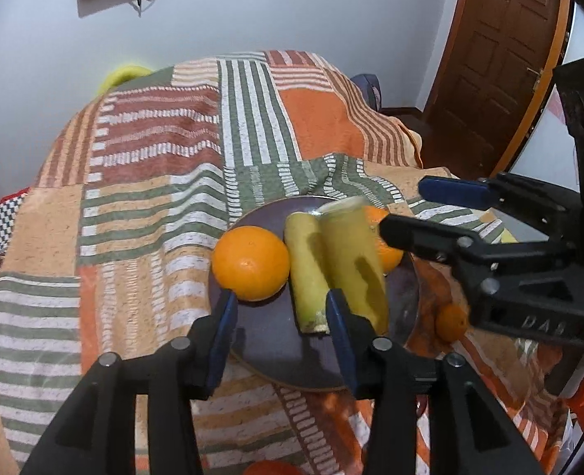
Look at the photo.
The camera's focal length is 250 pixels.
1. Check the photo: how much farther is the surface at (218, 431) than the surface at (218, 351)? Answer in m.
I'd say 0.059 m.
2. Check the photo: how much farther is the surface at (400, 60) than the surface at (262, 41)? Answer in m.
I'd say 0.428 m.
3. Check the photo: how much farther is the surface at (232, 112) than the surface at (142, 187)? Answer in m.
I'd say 0.094 m.
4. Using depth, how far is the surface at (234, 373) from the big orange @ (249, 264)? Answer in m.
I'd say 0.086 m.
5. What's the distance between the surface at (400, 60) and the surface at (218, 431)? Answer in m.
It's about 2.043 m.
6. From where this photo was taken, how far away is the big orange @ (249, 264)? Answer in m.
Depth: 0.187 m.
